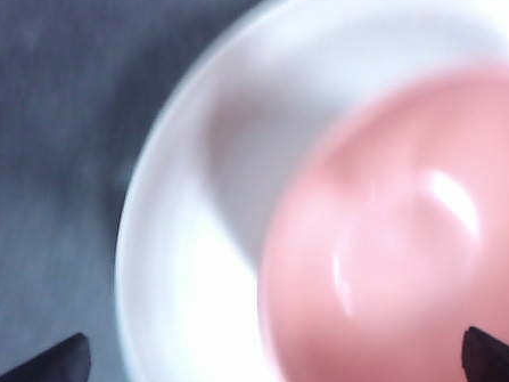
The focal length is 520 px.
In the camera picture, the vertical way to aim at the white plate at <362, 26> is up.
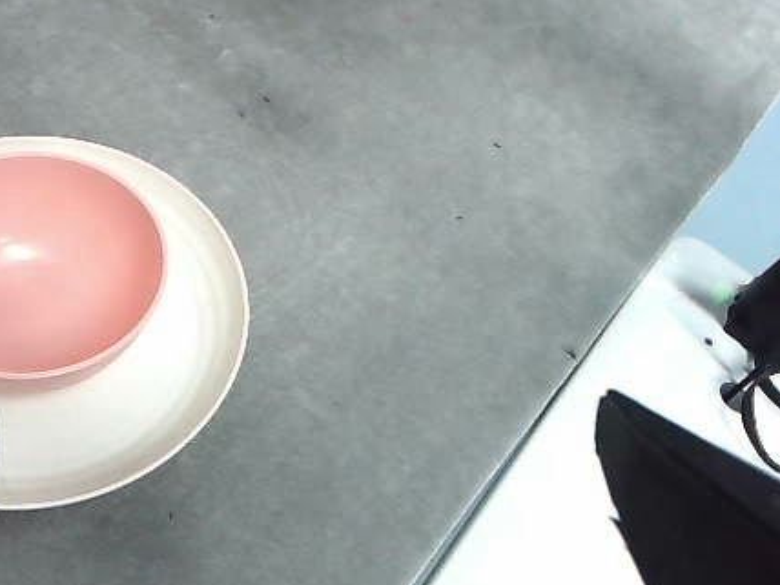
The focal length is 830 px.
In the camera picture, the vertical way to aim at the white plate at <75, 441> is down.
